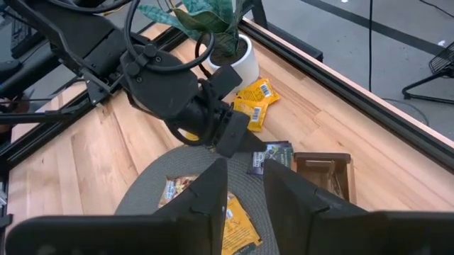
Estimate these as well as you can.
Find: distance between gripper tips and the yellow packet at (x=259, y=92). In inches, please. Approximately 14.3 in.
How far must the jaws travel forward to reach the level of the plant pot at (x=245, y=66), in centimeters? 35.8 cm in the pointing direction.
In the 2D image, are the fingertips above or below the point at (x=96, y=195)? In the 2D image, the fingertips are above the point at (x=96, y=195).
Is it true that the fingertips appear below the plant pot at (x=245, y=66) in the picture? Yes.
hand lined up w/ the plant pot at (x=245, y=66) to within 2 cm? No.
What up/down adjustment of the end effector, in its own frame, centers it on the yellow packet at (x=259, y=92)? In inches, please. Move the gripper 1.5 in down.
